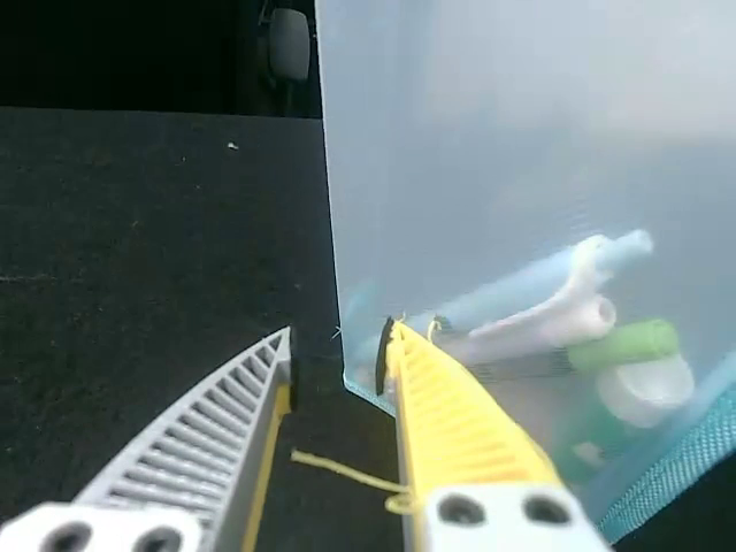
the depth at pixel (9, 344)?
29.9 cm
What distance separates pixel (205, 426) from the camera?
10.1 cm
please estimate depth for pixel (242, 368)
11.7 cm
Does pixel (267, 373) sit beyond the 8.9 cm mark from the camera?
Yes
Could you estimate how far pixel (182, 526) is from the camera?
7.4 cm
what depth is pixel (335, 533) at
22.5 cm
How far does the camera sit from pixel (152, 507)?
8.1 cm
